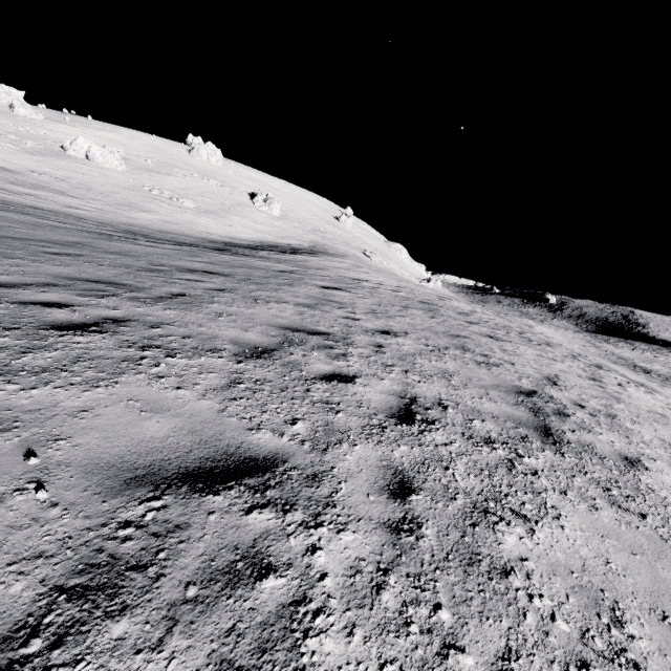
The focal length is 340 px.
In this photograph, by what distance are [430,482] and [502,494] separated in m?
0.71

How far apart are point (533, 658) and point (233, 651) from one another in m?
1.49

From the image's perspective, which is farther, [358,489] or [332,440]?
[332,440]

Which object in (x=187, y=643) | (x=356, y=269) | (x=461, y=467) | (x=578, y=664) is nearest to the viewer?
(x=187, y=643)

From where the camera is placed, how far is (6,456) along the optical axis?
201 centimetres

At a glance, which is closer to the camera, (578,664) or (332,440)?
(578,664)

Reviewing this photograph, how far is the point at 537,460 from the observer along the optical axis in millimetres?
3775

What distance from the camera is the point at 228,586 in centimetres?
163

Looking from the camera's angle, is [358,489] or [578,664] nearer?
[578,664]

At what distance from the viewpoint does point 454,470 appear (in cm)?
314

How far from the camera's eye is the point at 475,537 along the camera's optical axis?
94.2 inches

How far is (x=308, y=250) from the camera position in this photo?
1601 inches

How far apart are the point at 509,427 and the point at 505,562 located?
255cm

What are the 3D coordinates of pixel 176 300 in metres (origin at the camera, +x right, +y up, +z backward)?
(-2.99, 0.66, -6.31)

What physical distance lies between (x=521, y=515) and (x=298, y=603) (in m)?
2.06

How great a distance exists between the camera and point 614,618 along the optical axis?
6.77 ft

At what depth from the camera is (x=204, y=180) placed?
190 feet

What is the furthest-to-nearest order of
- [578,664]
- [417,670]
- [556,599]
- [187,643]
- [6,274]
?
[6,274], [556,599], [578,664], [417,670], [187,643]

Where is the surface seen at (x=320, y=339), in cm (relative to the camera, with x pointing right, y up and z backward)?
(-27, -7, -605)

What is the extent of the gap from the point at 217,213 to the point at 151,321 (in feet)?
154

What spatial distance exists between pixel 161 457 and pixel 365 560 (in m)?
1.50

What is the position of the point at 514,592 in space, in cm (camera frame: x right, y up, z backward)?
(109, -157, -204)

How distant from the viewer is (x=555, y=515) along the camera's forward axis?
2896 millimetres
